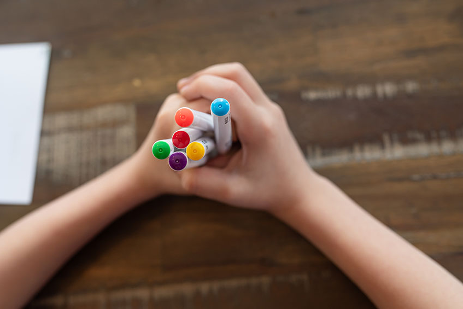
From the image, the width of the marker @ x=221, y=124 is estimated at 0.010m.
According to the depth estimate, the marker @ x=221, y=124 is 0.229m from the camera.
